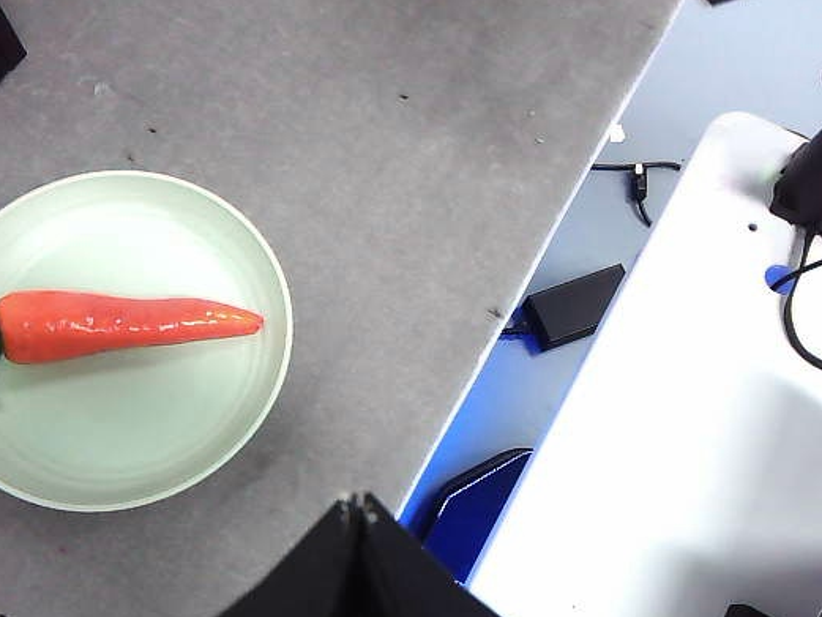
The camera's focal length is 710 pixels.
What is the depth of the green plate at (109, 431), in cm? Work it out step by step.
Actual size ≈ 19.8 cm
Opposite edges: (103, 510), (125, 170)
Apparent size = √((125 − 103)² + (510 − 170)²) = 341 px
Depth = focal length × actual size / apparent size = 710 × 19.8 / 341 = 41.2 cm
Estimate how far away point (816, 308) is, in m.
0.437
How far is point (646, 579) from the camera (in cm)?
38.4
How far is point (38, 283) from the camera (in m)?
0.422
